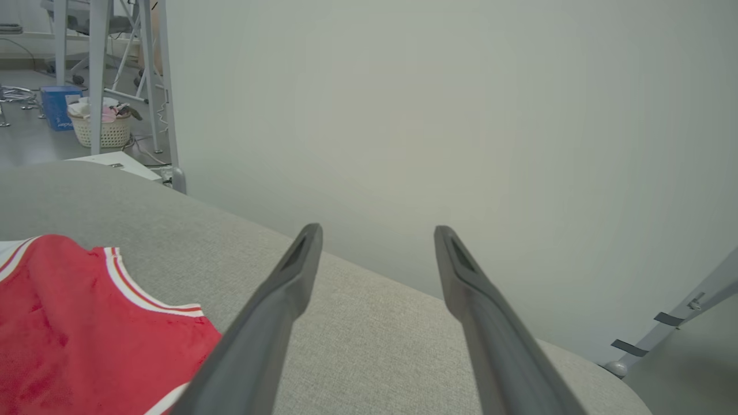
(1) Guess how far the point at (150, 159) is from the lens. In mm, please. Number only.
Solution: 1345
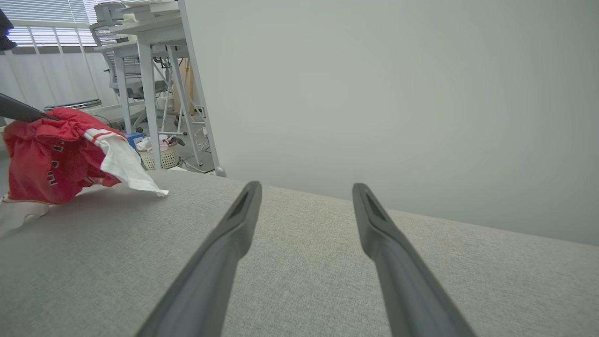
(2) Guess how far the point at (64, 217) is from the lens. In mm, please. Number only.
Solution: 376
